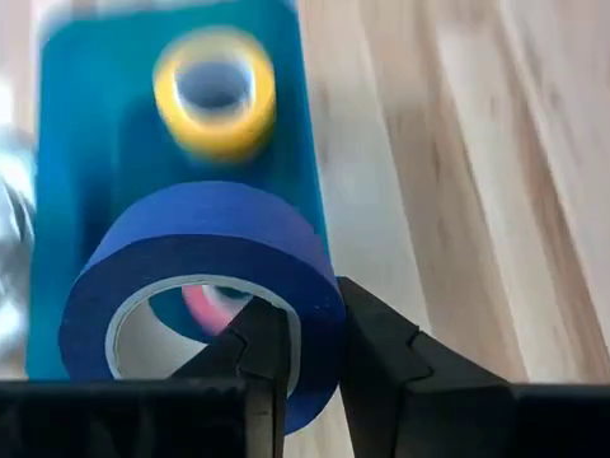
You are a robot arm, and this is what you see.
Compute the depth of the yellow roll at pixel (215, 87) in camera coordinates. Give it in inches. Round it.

Somewhere near 8 in.

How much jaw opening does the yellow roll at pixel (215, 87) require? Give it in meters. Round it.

My estimate is 0.06 m.

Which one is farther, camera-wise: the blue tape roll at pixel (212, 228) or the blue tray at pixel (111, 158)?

the blue tray

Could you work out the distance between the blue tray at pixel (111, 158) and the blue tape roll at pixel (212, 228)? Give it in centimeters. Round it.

Close to 20 cm.

